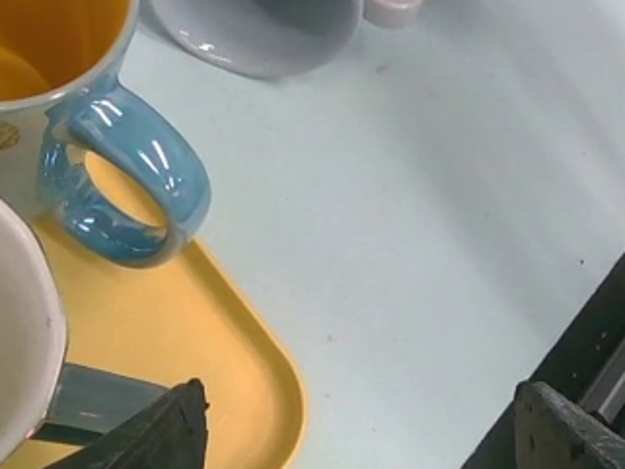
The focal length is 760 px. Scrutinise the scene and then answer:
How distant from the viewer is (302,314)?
1.069 ft

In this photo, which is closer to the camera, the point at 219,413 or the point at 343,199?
the point at 219,413

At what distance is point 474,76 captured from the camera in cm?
41.1

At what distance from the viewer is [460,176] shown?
1.269ft

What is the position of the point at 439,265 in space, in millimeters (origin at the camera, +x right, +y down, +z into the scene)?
(61, 15, 364)

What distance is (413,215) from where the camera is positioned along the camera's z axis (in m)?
0.367

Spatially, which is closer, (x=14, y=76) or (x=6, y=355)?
(x=6, y=355)

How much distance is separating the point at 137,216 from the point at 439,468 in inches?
6.67

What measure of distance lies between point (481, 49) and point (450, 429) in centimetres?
20.8

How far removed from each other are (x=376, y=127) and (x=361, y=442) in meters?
0.151

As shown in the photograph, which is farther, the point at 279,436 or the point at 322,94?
the point at 322,94

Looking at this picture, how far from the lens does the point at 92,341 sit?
0.283 m

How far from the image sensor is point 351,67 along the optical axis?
37.8cm

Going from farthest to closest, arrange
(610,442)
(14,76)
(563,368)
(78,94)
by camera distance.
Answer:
(563,368) > (14,76) > (78,94) > (610,442)

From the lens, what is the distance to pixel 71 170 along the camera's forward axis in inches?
9.77

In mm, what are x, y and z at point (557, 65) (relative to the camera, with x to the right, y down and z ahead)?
(143, -98, 444)

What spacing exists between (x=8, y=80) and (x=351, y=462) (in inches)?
7.83

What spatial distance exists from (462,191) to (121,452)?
0.300 m

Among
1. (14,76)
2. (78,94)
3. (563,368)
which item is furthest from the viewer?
(563,368)

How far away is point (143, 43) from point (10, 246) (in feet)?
0.583

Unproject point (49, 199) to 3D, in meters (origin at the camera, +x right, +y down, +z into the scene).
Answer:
(-0.085, -0.011, 0.257)

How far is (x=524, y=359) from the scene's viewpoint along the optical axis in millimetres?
370

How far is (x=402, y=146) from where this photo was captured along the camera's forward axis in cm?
37.6
